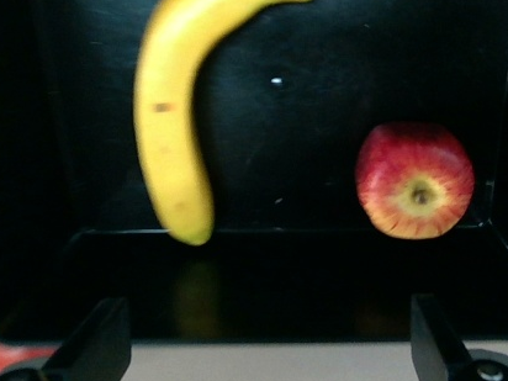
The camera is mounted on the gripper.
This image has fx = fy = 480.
If this photo were placed immediately to the left of another photo, would the apple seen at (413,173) be closer to the join than to this photo's outer edge?
Answer: yes
To drop the apple out of the shot soonest, which way should the camera pan, right or left?
Answer: left
